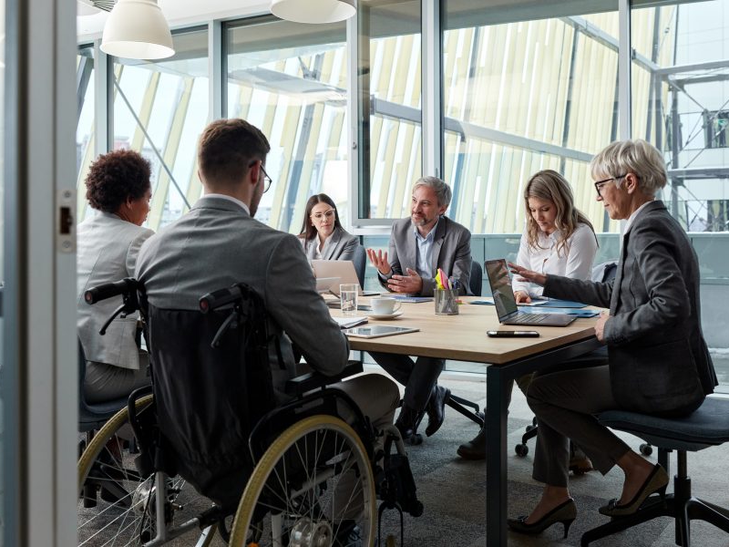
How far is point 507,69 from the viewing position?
5531mm

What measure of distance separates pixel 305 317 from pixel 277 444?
31cm

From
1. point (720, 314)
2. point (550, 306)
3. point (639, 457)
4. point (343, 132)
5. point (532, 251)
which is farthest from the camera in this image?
point (343, 132)

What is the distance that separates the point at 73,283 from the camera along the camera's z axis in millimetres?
1019

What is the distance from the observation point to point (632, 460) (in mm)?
2433

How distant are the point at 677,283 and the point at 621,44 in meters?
3.39

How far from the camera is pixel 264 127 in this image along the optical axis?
6.63 meters

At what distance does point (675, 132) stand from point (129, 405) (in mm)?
4229

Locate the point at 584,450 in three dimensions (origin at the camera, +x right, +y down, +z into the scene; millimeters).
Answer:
(739, 595, 2502)

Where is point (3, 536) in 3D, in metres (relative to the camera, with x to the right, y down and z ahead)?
(-0.49, 0.36, 1.01)

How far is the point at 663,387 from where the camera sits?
224cm

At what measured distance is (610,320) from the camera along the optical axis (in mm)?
2330

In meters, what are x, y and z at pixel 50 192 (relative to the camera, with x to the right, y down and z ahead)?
(-0.41, -0.11, 0.98)

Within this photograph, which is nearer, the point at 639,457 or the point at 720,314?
the point at 639,457

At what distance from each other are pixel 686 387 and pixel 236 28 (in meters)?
5.60

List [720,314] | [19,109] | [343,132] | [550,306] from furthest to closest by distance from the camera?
[343,132]
[720,314]
[550,306]
[19,109]

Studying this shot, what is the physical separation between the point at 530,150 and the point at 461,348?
3.62m

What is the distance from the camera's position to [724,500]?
290 cm

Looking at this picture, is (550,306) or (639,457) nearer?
(639,457)

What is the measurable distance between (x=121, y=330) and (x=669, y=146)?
3851 mm

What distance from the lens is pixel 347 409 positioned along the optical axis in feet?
6.62

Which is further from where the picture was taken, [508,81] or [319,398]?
[508,81]

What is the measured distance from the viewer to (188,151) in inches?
275
